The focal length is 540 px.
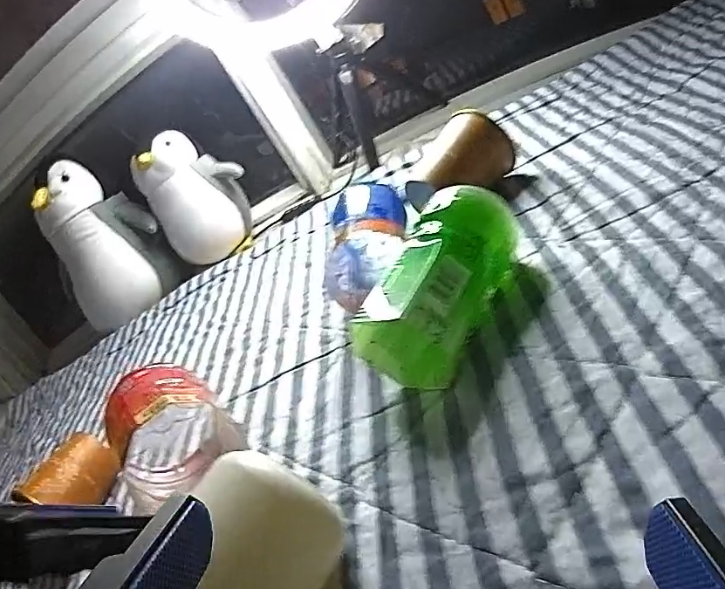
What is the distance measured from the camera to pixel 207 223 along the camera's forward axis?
28.96 inches

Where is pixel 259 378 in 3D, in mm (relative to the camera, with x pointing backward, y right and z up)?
(-419, -82, -65)

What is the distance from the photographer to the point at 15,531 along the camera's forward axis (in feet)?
0.420

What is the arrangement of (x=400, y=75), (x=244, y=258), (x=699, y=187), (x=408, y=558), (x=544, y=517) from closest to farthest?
(x=544, y=517) → (x=408, y=558) → (x=699, y=187) → (x=244, y=258) → (x=400, y=75)

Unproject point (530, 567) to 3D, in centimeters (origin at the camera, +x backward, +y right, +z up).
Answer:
(-18.1, 6.3, -10.5)

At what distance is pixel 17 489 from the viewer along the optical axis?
34.4cm

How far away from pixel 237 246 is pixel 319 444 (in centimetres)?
51.0

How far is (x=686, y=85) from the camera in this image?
425 mm

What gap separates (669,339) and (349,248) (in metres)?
0.217

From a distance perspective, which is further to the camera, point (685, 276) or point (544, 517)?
point (685, 276)

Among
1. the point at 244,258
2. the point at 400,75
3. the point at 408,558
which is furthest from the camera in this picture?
the point at 400,75

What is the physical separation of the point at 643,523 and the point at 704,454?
38mm

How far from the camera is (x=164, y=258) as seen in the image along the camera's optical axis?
2.556ft

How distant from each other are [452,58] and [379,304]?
0.586 metres

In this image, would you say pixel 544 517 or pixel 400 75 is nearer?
pixel 544 517

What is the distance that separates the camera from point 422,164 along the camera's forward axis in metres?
0.438

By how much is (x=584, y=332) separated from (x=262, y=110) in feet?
1.990

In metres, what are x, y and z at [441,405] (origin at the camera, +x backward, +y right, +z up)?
(-0.282, 0.042, -0.059)

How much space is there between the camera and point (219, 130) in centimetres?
79.0

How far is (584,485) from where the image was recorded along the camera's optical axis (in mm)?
196

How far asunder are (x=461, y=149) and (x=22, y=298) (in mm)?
935

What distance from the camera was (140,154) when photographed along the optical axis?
69.7cm

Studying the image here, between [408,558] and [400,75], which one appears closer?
[408,558]
